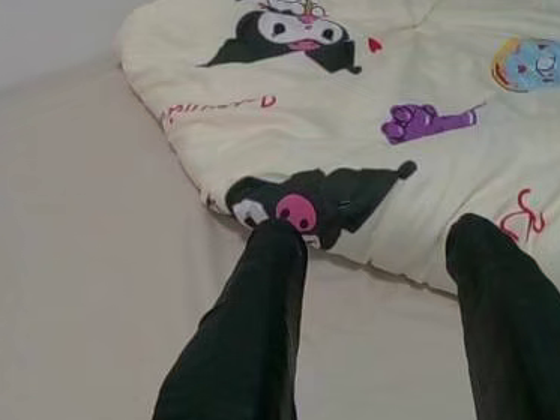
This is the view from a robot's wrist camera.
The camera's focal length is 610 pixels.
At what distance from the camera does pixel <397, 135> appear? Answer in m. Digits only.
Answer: 0.661
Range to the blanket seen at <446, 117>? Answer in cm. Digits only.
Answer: 67.3
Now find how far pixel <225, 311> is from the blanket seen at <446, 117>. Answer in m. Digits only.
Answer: 0.635
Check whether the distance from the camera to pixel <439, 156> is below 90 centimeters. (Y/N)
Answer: Y
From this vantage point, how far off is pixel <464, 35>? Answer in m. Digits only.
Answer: 0.793
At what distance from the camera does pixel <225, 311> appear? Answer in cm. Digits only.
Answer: 7.9
